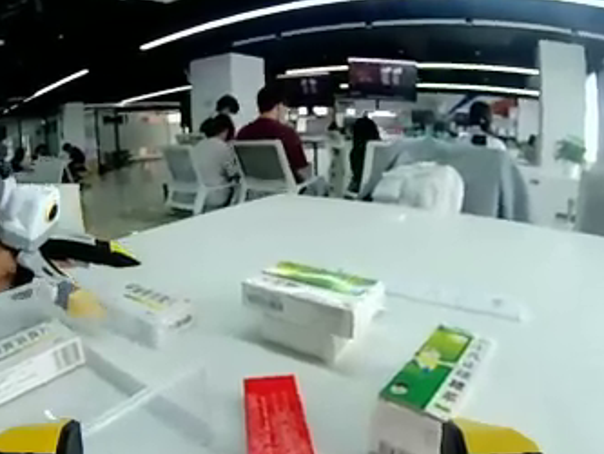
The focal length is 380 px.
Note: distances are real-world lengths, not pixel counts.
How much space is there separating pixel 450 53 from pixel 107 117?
513.5cm

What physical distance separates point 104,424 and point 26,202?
0.874ft

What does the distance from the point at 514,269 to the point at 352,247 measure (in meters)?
0.295

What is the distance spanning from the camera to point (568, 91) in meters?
4.489

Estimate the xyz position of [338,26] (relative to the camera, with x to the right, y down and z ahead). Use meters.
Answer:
(0.594, -2.927, 5.058)

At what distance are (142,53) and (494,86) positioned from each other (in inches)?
207.38

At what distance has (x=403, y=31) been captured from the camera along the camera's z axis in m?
5.103

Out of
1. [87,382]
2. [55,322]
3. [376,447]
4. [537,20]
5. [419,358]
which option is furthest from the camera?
[537,20]

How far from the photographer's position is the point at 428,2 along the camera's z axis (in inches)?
163.71

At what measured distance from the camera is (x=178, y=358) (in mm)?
337

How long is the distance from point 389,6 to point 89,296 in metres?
5.201

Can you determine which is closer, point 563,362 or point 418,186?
point 563,362

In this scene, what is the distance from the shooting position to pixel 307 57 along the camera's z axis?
213.86 inches

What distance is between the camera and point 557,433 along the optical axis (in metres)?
0.222

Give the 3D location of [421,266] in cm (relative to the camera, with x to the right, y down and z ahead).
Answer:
(19.4, 6.0, 59.7)

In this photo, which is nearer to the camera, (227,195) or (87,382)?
(87,382)

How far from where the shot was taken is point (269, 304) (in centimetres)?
36.3

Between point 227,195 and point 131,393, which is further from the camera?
point 227,195

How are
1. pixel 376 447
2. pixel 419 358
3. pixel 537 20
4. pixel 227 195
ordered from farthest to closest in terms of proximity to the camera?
pixel 537 20, pixel 227 195, pixel 419 358, pixel 376 447

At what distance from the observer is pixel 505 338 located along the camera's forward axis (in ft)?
1.217

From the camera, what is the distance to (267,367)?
0.330 m

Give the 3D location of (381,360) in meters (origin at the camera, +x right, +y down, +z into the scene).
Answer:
(0.078, 0.125, 0.344)

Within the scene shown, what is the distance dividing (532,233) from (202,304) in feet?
2.525
